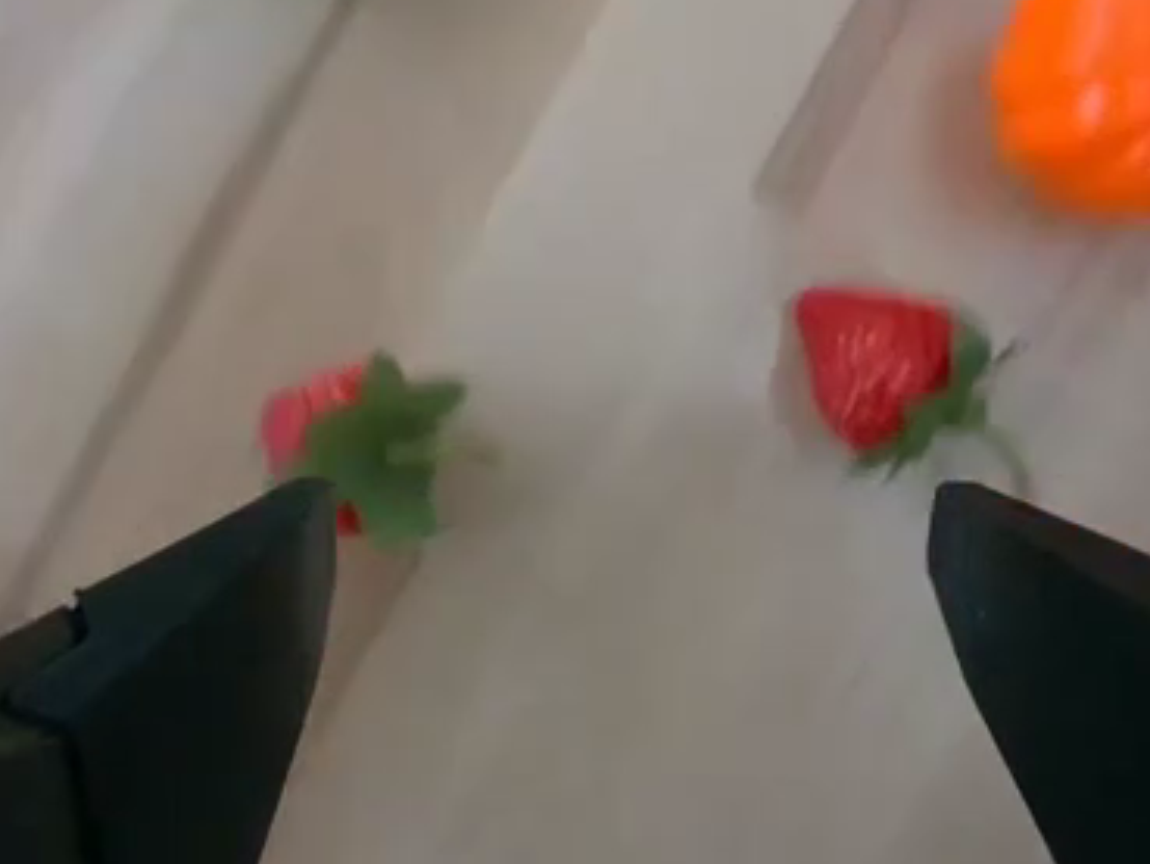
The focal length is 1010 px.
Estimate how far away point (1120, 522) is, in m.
0.20
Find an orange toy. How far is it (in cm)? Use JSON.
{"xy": [1148, 67], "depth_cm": 16.8}
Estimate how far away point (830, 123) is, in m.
0.21
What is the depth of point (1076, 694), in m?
0.08
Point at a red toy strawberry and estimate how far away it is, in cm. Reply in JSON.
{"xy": [899, 357], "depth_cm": 17.7}
